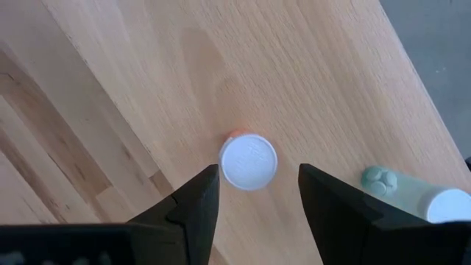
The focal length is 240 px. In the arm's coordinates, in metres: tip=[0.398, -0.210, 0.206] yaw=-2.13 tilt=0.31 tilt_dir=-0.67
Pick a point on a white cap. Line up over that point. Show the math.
White cap: pixel (449, 207)
Spot straight below the gripper: (252, 155)
Error right in the image ≈ 0.094 m
Error up in the image ≈ -0.018 m
Image right, in the arm's axes = (cos(yaw), sin(yaw)) = (cos(-2.13), sin(-2.13)) = (-0.531, -0.848)
Image up, in the arm's axes = (-sin(yaw), cos(yaw)) = (0.848, -0.531)
Move = error right · image right + error up · image up = 0.094 · (-0.531, -0.848) + (-0.018) · (0.848, -0.531) = (-0.065, -0.070) m
Target = tip + move = (0.398, -0.210) + (-0.065, -0.070) = (0.333, -0.280) m
Length of the move = √((-0.065)² + (-0.070)²) = 0.096 m
Lined up before moving (within 0.02 m)? 0.096 ≥ 0.02, so no
